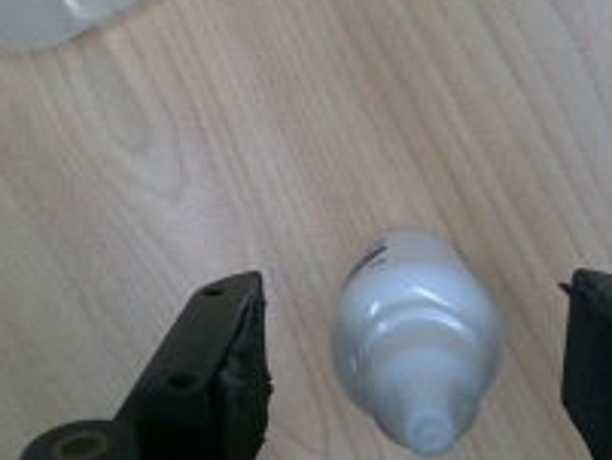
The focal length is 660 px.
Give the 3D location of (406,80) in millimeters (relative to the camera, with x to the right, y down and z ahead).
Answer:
(24, -34, 155)

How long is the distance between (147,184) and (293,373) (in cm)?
5.9

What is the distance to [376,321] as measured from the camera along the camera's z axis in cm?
8.8

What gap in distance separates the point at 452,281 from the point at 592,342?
24 millimetres

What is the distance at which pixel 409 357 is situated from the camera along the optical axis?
88 millimetres

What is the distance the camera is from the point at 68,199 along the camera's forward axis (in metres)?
0.17

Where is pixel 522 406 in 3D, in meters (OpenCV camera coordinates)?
(0.055, 0.045, 0.162)

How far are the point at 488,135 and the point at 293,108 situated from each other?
46 mm

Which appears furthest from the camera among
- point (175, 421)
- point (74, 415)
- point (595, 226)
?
point (74, 415)

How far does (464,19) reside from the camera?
0.496 feet

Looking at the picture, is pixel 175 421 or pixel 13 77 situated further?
pixel 13 77

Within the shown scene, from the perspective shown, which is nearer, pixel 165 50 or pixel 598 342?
pixel 598 342

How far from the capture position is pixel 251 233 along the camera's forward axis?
0.538 ft

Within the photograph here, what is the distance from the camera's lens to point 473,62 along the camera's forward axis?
152 mm

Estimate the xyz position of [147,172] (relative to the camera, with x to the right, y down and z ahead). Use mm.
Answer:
(-38, -14, 165)

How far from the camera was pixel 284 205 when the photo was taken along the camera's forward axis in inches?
6.38

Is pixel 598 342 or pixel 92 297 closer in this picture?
pixel 598 342

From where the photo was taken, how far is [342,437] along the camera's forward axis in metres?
0.17

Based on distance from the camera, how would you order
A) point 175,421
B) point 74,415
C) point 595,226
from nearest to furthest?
point 175,421 < point 595,226 < point 74,415

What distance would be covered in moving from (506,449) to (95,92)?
13.5cm

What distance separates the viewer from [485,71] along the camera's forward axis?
152mm

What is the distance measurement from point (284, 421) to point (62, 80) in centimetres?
10.0

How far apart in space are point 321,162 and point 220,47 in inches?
1.38
